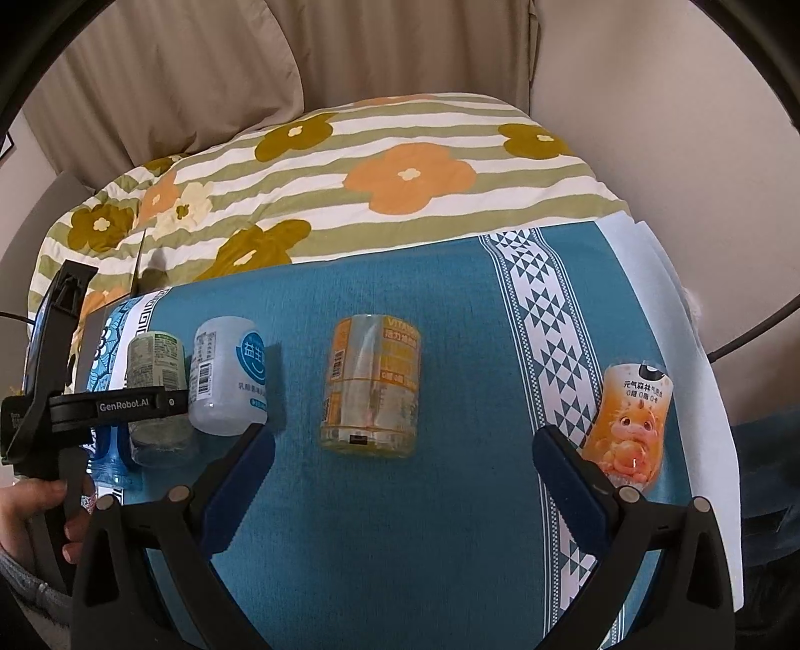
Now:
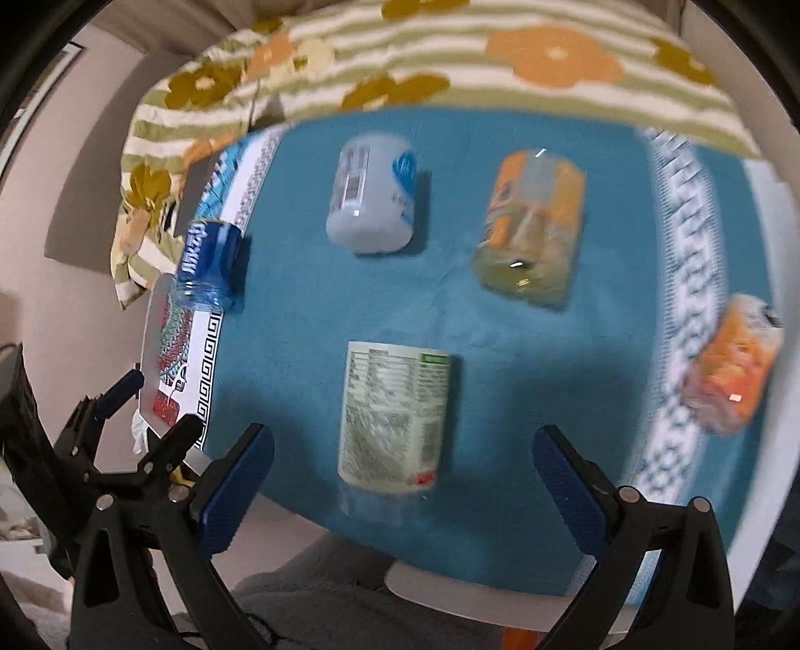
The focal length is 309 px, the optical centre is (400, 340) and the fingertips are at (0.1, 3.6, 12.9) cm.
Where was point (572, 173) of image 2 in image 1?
[400, 328]
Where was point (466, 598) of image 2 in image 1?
out of view
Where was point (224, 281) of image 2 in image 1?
[122, 461]
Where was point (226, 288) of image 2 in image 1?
[123, 468]
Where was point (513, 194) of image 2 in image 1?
[343, 367]
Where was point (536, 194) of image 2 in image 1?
[363, 363]
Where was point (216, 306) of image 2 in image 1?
[117, 484]
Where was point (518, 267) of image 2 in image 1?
[358, 441]
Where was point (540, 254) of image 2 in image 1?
[376, 424]
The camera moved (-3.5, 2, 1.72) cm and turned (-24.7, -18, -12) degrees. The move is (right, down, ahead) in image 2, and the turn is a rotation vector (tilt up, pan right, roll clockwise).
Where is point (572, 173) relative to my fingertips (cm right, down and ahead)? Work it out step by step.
In image 1: (400, 328)
Lens distortion: too large to triangulate
Depth by eye ≈ 13.7 cm
Right of the camera ≈ 9.8 cm
Down from the camera ≈ -9.6 cm
Offset = (right, down, depth) − fingertips = (9.8, -9.6, 13.7) − (0.1, 3.6, 12.9) = (9.7, -13.2, 0.8) cm
Would closing now pinch that exact spot? no
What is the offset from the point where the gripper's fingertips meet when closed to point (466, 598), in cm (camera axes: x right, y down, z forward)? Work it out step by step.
In image 1: out of view, so can't triangulate
Depth by eye ≈ 17.2 cm
Right of the camera ≈ 5.1 cm
Down from the camera ≈ 20.0 cm
Offset = (right, down, depth) − fingertips = (5.1, 20.0, 17.2) − (0.1, 3.6, 12.9) = (5.0, 16.4, 4.3) cm
Would closing now pinch that exact spot? no
